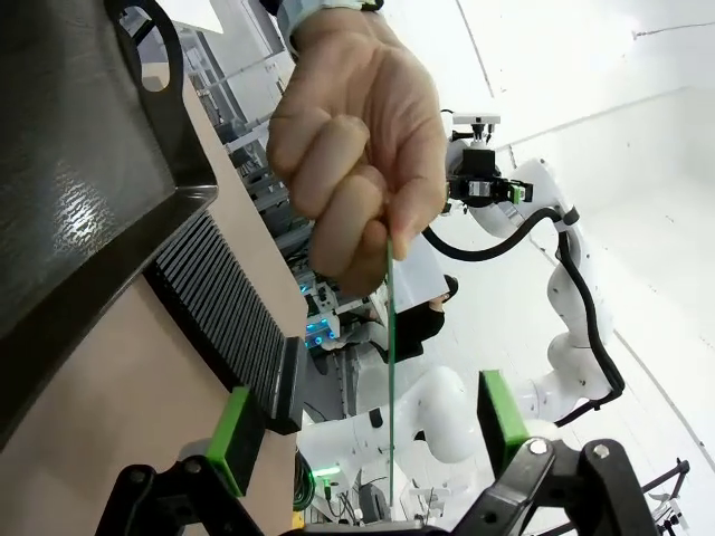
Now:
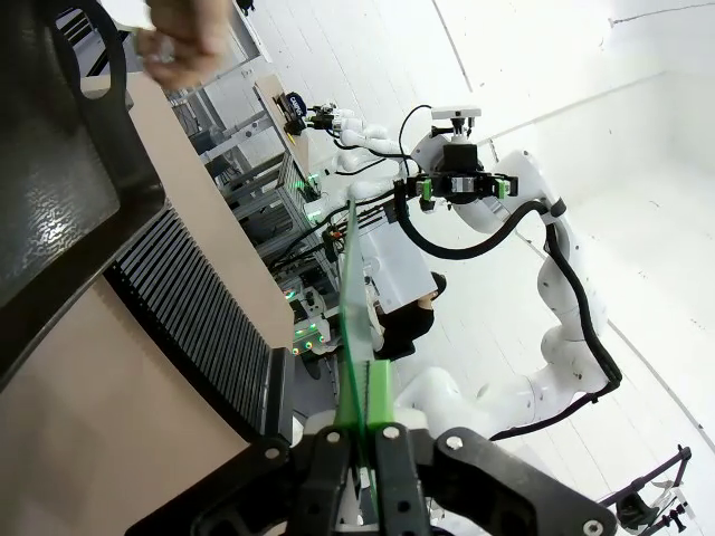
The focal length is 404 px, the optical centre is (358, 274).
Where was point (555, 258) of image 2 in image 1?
[566, 265]
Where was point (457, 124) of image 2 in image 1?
[477, 130]
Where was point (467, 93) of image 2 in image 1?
[489, 98]
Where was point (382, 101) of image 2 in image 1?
hidden
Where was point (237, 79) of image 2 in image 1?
[260, 73]
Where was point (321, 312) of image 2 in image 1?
[332, 308]
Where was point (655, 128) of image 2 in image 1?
[673, 143]
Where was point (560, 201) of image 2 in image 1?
[573, 210]
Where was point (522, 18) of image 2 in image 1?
[545, 26]
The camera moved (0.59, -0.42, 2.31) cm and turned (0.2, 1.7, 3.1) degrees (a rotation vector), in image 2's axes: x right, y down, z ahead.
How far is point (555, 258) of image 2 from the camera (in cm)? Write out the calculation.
Same point in image 1: (566, 265)
Lens distortion: too large to triangulate
Depth by eye ≈ 71.7 cm
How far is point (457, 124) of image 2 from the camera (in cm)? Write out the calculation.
Same point in image 1: (477, 130)
Lens distortion: too large to triangulate
Depth by eye ≈ 57.3 cm
